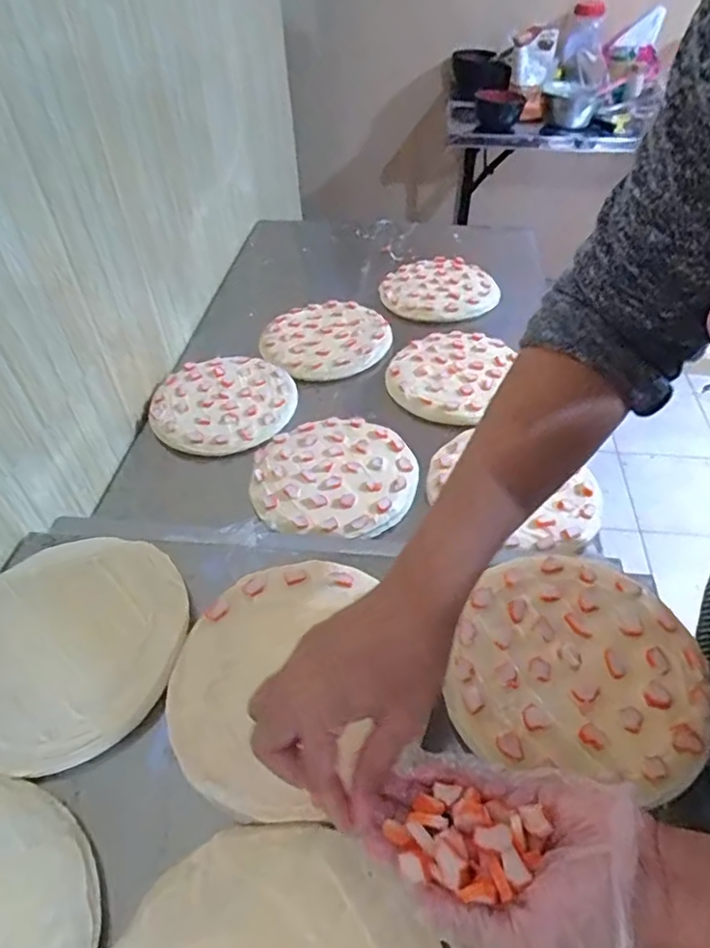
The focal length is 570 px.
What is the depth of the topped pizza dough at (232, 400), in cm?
80.3
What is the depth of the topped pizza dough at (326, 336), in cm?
90.7
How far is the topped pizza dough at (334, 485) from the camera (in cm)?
69.1
